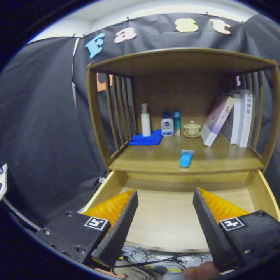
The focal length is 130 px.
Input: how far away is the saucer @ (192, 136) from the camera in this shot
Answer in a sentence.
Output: Looking through the camera, the saucer @ (192, 136) is about 543 millimeters away.
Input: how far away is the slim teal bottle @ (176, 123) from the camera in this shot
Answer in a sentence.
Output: Looking through the camera, the slim teal bottle @ (176, 123) is about 595 millimeters away.
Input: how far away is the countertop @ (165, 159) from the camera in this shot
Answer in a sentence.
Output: Looking through the camera, the countertop @ (165, 159) is about 415 millimeters away.
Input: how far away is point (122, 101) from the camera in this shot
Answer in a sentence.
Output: Looking through the camera, point (122, 101) is about 527 millimeters away.
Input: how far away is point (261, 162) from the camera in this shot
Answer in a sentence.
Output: Looking through the camera, point (261, 162) is about 253 millimeters away.
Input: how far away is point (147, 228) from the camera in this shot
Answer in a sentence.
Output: Looking through the camera, point (147, 228) is about 276 millimeters away.
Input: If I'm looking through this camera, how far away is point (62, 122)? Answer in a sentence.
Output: The camera sees point (62, 122) at a depth of 994 millimeters.
